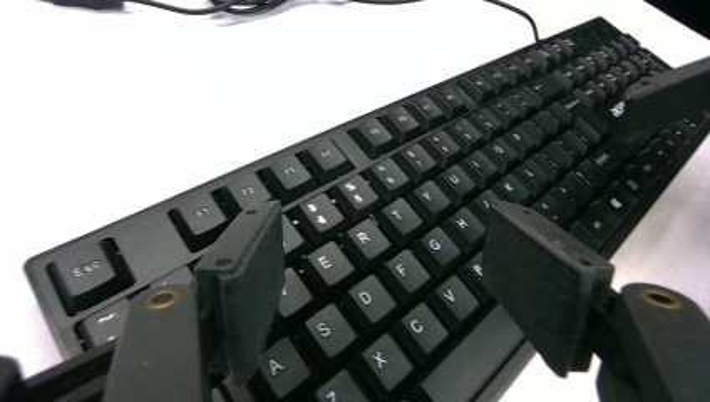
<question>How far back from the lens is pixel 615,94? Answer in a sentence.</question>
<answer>Seen from the camera, pixel 615,94 lies at a depth of 257 mm.</answer>
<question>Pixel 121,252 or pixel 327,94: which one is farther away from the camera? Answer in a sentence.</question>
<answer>Comparing pixel 121,252 with pixel 327,94, the object at greater depth is pixel 327,94.</answer>
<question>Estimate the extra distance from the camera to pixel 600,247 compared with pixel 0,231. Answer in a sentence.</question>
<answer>Depth-wise, pixel 600,247 exceeds pixel 0,231 by 42 mm.</answer>
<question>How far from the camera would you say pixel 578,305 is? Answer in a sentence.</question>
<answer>Pixel 578,305 appears at a camera distance of 69 mm.</answer>
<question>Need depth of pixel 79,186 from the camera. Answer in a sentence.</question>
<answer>The camera sees pixel 79,186 at a depth of 148 mm.</answer>
